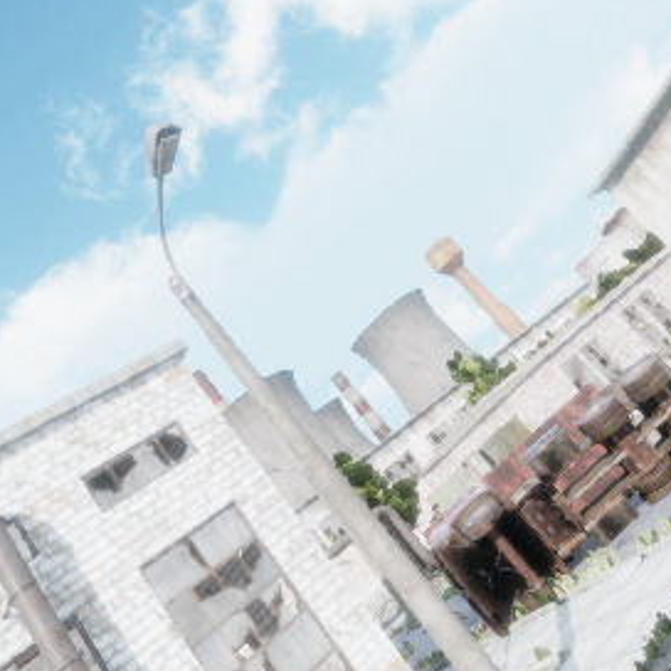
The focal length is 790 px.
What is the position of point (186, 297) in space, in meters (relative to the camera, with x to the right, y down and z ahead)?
(-2.42, -0.69, 12.69)

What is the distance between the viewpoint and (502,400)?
40.4m

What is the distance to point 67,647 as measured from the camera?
16.5 m

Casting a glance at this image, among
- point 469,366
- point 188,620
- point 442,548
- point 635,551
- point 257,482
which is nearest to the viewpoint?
point 635,551

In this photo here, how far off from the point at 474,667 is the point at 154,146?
27.3ft

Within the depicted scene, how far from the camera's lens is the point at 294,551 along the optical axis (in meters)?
20.7

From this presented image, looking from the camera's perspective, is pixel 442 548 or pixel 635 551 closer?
pixel 635 551

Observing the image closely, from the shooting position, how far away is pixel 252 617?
24763 millimetres

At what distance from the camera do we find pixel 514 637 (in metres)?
22.0

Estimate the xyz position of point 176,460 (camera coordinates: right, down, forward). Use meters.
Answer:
(-4.85, 3.54, 24.61)

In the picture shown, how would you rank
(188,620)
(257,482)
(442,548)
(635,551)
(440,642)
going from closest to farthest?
(440,642) → (635,551) → (257,482) → (442,548) → (188,620)

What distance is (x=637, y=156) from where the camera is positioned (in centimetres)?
2863

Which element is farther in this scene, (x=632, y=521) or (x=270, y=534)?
(x=632, y=521)

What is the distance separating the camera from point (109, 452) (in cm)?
2012

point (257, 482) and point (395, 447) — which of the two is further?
point (395, 447)

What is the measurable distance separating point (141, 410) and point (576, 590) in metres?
11.6

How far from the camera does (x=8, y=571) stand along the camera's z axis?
16751 mm

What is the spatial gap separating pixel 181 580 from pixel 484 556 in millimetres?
10531

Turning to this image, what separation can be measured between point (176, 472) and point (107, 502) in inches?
366

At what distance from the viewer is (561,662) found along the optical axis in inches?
642

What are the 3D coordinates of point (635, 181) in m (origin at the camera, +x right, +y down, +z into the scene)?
(11.09, -5.90, 29.13)

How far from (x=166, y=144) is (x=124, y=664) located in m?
11.8

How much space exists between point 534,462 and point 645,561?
479 cm
